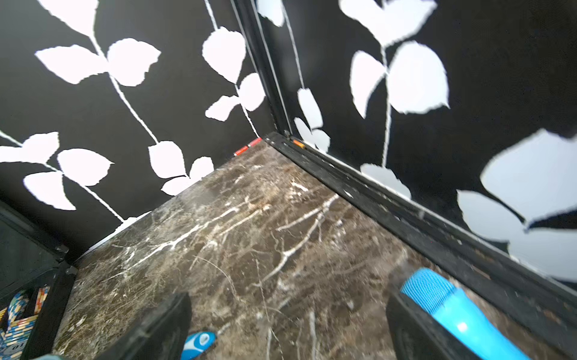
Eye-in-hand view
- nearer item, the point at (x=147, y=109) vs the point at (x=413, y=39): point at (x=413, y=39)
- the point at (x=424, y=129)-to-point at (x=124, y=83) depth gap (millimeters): 127
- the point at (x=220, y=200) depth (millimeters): 424
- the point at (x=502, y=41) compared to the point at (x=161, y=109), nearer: point at (x=502, y=41)
